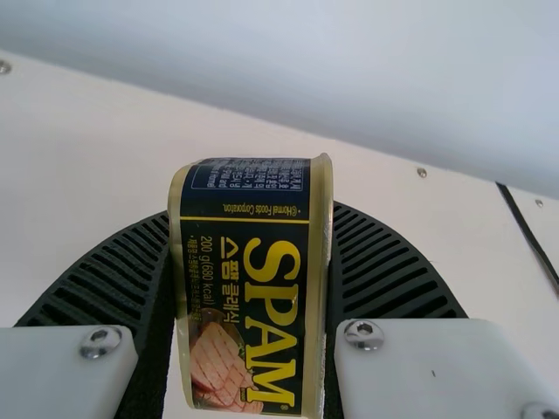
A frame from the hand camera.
viewer distance to the can at pixel (253, 288) (cm) = 10.4
range offset point (514, 332) behind point (325, 275) (cm) = 25.9
distance from the can at pixel (253, 288) to point (183, 334) (cm) = 3.0
point (183, 334) camera distance (cm) = 11.0
